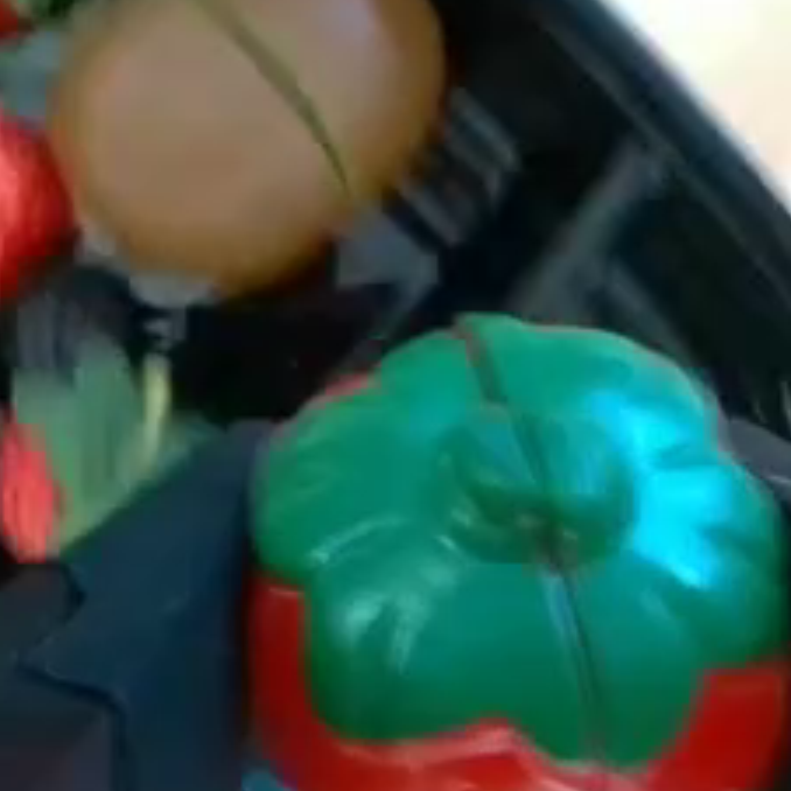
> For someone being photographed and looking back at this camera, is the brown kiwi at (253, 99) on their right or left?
right
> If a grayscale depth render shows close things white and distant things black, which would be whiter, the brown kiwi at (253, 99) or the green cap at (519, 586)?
the green cap
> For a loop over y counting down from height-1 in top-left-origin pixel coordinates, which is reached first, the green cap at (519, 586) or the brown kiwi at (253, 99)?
the green cap
